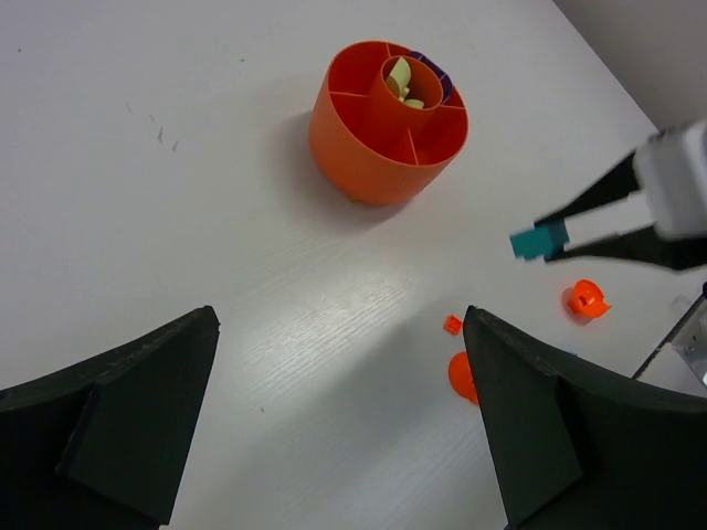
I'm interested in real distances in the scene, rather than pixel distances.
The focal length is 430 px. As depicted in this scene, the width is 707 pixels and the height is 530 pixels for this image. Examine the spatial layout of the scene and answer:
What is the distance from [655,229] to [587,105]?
0.557 m

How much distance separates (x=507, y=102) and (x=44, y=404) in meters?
0.666

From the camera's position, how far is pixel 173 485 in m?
0.117

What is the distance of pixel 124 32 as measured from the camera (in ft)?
1.467

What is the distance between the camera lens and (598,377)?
0.084 metres

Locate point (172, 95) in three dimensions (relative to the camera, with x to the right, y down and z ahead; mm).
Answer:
(-188, -173, 438)

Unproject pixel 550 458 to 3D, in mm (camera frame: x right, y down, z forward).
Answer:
(38, 38, 84)

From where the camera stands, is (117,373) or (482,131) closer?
(117,373)

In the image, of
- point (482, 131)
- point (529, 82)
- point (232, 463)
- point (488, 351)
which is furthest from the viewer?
point (529, 82)

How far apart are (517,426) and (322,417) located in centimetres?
29.2

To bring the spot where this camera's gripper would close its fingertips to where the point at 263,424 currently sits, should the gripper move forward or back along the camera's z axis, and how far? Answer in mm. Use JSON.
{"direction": "forward", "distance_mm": 203}

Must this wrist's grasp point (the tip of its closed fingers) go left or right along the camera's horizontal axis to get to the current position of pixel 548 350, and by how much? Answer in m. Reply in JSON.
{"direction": "right", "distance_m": 0.051}

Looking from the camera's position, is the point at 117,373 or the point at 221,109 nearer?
the point at 117,373

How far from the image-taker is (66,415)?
75 millimetres

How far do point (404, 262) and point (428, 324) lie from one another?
0.069 m

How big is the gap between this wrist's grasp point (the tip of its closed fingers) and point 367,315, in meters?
0.274

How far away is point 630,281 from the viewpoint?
0.569m

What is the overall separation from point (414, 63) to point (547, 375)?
38.4 centimetres

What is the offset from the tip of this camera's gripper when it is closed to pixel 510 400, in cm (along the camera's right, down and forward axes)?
(4.4, 1.5, -4.3)

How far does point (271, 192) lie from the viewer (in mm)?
436

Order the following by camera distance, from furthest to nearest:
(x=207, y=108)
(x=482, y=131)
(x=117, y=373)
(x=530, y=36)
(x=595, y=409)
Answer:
(x=530, y=36) → (x=482, y=131) → (x=207, y=108) → (x=117, y=373) → (x=595, y=409)

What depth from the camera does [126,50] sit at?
44.0 centimetres

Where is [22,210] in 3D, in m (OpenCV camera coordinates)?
(-0.274, -0.045, 0.351)

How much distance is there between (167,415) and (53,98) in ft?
1.352

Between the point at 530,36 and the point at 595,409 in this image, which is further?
the point at 530,36

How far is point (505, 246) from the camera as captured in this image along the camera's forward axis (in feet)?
1.691

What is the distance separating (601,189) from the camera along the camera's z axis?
10.41 inches
